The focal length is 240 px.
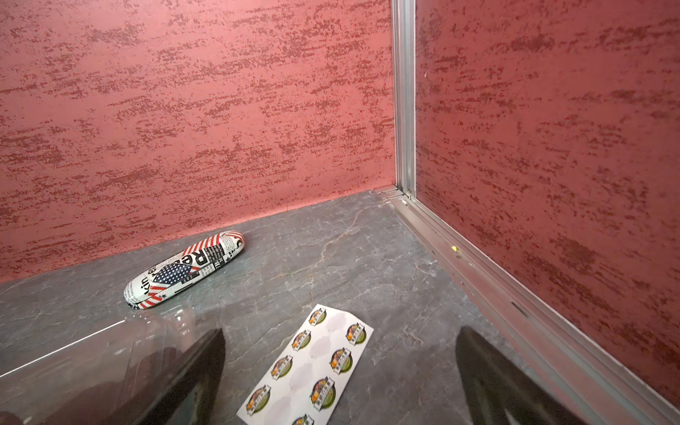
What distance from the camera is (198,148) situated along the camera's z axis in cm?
44.3

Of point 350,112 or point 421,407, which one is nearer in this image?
point 421,407

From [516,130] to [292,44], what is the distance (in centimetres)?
36.6

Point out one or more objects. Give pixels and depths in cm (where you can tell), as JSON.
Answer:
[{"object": "white sticker sheet", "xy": [313, 367], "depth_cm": 22.0}, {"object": "metal rail", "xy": [479, 265]}, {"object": "flag-print glasses case", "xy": [184, 268]}]

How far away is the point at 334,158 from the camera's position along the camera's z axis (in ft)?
1.686

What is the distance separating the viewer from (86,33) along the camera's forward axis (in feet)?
1.142

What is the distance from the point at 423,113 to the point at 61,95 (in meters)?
0.601

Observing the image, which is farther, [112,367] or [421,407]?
[112,367]

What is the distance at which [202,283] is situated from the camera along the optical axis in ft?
1.141

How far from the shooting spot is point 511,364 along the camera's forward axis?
7.1 centimetres

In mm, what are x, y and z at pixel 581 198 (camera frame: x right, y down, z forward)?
(239, -9, 232)

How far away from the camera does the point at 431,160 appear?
0.466m

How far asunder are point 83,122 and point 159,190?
0.141 m

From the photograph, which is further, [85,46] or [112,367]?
[85,46]

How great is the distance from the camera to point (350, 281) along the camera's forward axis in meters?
0.308

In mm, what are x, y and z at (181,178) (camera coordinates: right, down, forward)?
(-295, -53, 458)

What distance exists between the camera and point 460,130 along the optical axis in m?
0.371

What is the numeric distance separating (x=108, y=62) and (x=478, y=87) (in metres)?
0.546
